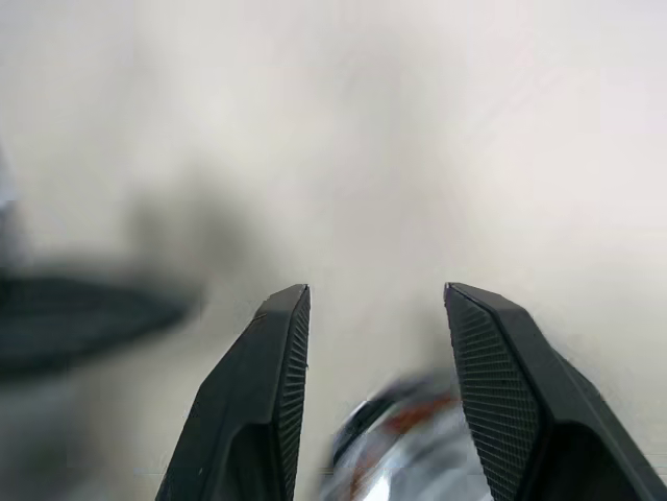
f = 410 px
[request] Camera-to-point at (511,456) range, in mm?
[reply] 67
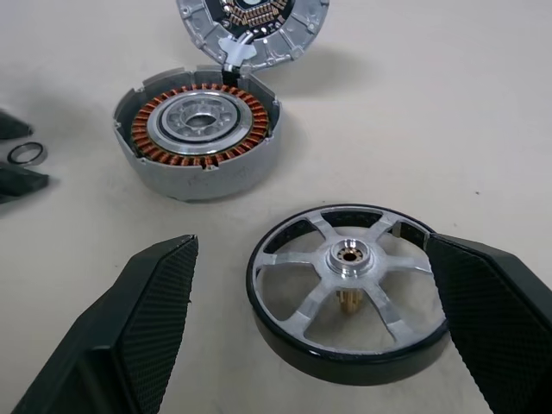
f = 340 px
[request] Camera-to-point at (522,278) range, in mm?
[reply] 68
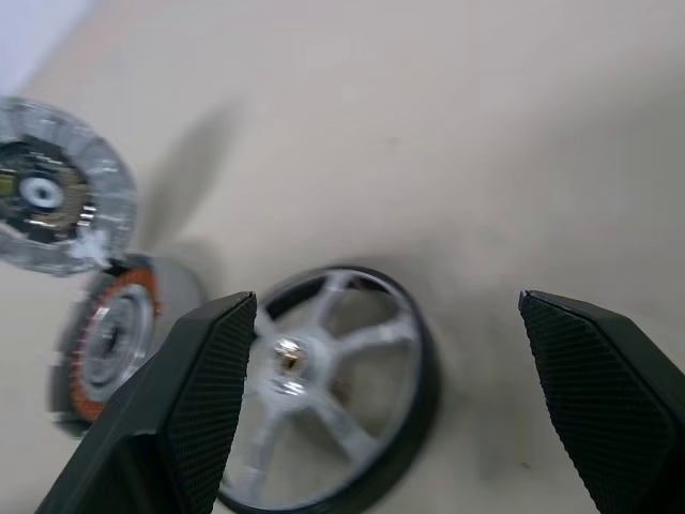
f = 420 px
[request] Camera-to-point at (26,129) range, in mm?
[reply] 198
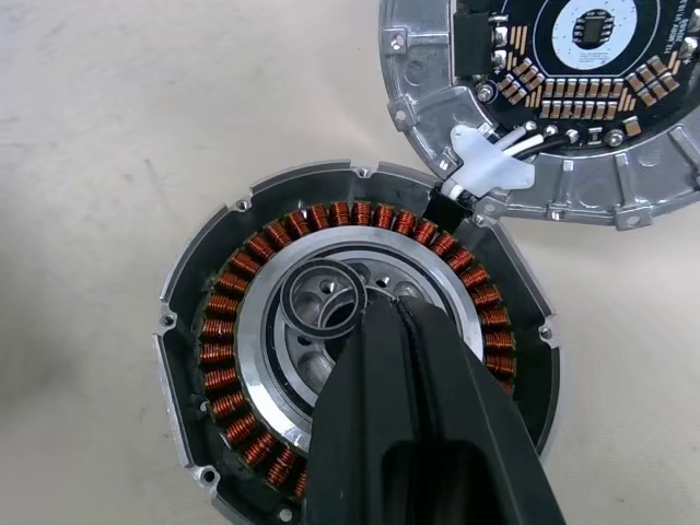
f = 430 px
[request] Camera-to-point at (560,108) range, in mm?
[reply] 103
